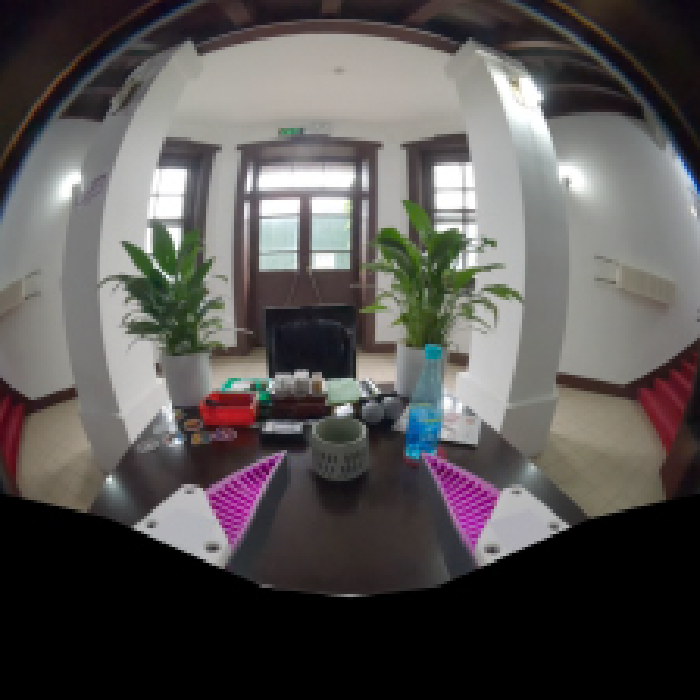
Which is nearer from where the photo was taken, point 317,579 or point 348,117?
point 317,579

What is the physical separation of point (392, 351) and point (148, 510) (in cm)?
387.2

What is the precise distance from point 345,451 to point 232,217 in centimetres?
390.4

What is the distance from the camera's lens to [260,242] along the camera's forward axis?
3.767 meters

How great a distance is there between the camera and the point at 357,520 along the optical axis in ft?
1.202

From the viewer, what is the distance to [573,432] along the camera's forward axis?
5.109 ft

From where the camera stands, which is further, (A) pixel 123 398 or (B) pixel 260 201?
(B) pixel 260 201

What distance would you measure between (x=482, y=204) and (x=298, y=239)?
3.121 m

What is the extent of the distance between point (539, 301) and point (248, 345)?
370.7cm

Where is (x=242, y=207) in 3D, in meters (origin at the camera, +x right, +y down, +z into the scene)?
(-1.557, -1.997, 3.282)

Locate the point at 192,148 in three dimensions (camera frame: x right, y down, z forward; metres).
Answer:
(-2.236, -2.801, 2.475)

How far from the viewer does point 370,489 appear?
441 millimetres

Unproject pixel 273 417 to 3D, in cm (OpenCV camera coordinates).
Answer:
(-20.2, 17.7, 66.9)

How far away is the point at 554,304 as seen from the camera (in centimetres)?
116.8

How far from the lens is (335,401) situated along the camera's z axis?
693 mm

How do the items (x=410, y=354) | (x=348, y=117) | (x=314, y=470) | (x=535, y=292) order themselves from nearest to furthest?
(x=314, y=470)
(x=410, y=354)
(x=535, y=292)
(x=348, y=117)

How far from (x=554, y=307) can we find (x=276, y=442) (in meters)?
1.477

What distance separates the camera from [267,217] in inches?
144.34

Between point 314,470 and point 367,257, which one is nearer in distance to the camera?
point 314,470

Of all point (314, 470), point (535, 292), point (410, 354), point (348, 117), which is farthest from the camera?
point (348, 117)

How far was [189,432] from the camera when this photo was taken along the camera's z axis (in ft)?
1.871

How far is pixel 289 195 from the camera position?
3.601 m

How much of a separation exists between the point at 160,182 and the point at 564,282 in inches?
178.02
